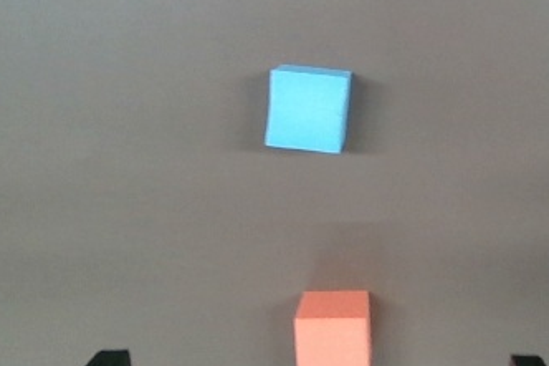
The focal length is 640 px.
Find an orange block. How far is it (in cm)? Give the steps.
Pixel: (334, 346)
Endpoints: (295, 337), (369, 337)
Apparent size = 369 - 295 = 74 px
Actual size ≈ 6.3 cm
Depth = focal length × actual size / apparent size = 640 × 6.3 / 74 = 54.5 cm
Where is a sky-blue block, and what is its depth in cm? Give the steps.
Pixel: (308, 95)
Endpoints: (270, 104), (347, 113)
Apparent size = √((347 - 270)² + (113 - 104)²) = 78 px
Actual size ≈ 6.2 cm
Depth = focal length × actual size / apparent size = 640 × 6.2 / 78 = 50.9 cm
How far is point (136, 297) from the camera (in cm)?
60.3
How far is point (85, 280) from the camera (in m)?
0.60
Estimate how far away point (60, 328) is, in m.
0.61
